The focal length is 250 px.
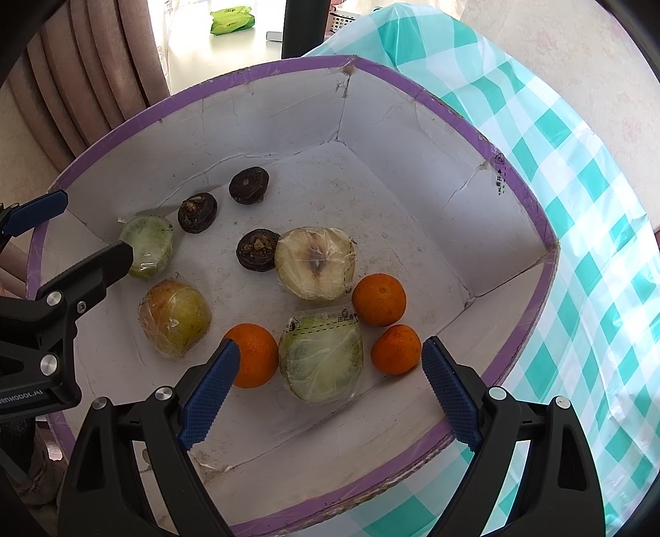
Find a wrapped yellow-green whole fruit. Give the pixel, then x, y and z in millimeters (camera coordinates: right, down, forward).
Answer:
[175,317], at (-115, 32, 161)

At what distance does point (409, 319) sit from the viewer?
0.21m

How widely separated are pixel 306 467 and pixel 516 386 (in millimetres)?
232

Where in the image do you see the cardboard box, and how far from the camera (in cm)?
(449, 120), 16.4 cm

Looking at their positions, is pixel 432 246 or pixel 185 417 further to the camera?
pixel 432 246

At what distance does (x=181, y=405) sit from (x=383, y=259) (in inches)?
7.88

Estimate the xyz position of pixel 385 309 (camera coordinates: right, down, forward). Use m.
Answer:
(0.039, 0.025, 0.181)

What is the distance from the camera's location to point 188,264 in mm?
208

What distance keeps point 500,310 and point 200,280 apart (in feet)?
0.79

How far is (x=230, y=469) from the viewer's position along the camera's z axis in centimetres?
14.9

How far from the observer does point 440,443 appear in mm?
74

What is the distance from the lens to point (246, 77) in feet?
0.51

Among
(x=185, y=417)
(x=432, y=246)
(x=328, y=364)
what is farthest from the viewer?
(x=432, y=246)

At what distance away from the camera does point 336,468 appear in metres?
0.09

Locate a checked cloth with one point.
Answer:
[594, 231]

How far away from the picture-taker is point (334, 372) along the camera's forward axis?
0.16 metres

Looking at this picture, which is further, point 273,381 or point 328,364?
point 273,381

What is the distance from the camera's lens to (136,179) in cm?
16.5

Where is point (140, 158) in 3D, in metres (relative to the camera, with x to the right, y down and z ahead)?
(-0.161, -0.098, 0.152)

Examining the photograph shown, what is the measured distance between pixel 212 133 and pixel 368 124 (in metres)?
0.15
